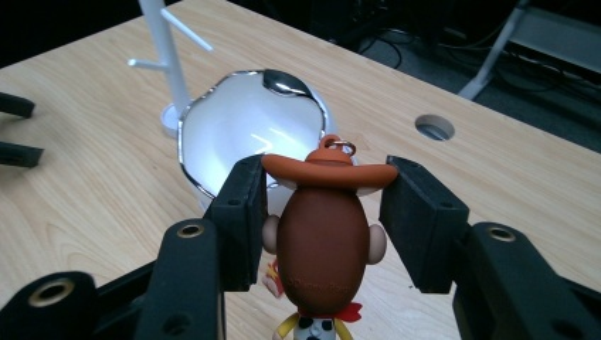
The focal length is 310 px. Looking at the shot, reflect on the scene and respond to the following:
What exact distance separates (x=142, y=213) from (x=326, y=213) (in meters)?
0.274

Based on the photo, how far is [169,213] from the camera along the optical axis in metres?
0.303

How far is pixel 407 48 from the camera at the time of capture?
1.720 metres

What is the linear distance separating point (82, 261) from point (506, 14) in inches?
78.15

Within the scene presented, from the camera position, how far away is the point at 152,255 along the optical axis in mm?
274

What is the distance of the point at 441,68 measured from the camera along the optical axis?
63.20 inches

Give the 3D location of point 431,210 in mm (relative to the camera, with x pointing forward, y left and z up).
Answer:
(71, -30, -9)

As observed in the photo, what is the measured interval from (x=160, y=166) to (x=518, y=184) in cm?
39.3

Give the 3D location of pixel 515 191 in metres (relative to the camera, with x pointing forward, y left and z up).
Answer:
(0.328, -0.231, -0.024)

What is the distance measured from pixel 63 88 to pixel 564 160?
2.150 ft

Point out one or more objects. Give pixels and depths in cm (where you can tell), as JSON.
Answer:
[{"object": "small metal ring", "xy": [342, 146]}, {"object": "cowboy figurine keychain", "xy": [323, 241], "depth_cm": 8.2}]

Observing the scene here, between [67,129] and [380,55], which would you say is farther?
[380,55]

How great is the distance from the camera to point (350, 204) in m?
0.086

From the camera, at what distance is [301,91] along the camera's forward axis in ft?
0.781

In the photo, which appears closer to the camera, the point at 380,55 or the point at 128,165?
the point at 128,165

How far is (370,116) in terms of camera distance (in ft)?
1.312

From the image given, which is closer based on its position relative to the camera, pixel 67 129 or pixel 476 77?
pixel 67 129

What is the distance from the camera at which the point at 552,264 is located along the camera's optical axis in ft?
0.906
